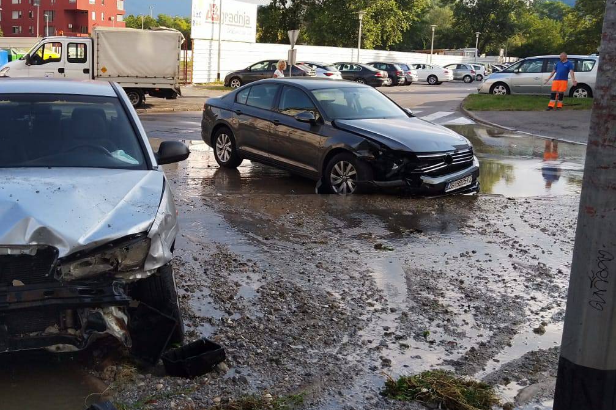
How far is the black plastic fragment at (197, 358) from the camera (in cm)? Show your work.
Opposite edges: (164, 369), (224, 348)
Actual span ≈ 37.1 cm
Span in the image = √((224 − 164)² + (369 − 348)²) = 64 px
Focal length ≈ 750 px
Distance from the camera = focal length × actual span / span in the image = 750 × 37.1 / 64 = 434.8 cm
